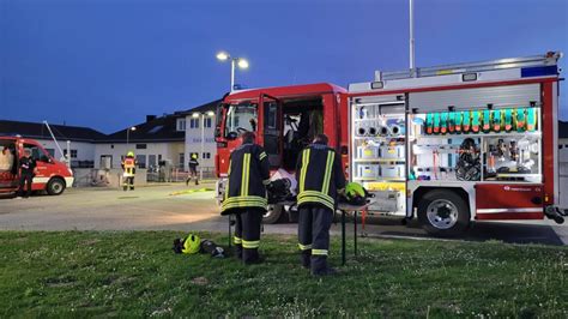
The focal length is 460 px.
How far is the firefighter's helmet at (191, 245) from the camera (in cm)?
640.6
